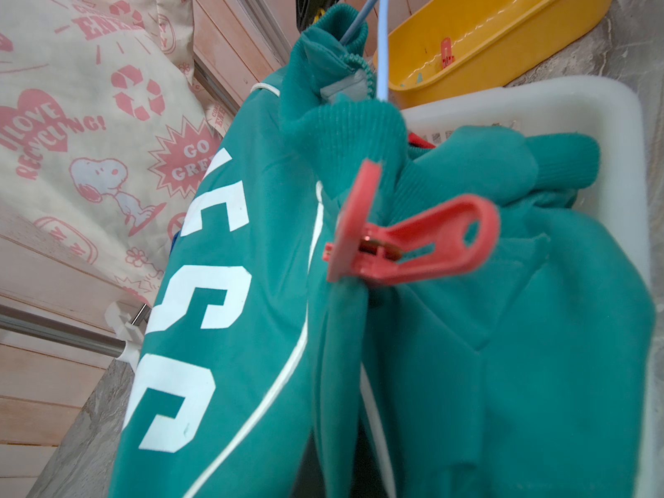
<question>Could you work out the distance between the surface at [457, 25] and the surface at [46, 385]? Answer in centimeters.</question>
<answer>85 cm</answer>
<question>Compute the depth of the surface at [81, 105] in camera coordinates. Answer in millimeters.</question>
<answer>170 mm</answer>
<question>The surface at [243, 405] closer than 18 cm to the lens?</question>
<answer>yes</answer>
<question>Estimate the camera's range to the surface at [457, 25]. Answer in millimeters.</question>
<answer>390 mm</answer>
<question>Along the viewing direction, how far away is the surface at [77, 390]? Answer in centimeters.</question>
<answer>52 cm</answer>
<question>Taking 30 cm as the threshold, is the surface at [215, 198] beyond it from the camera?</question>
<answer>no</answer>
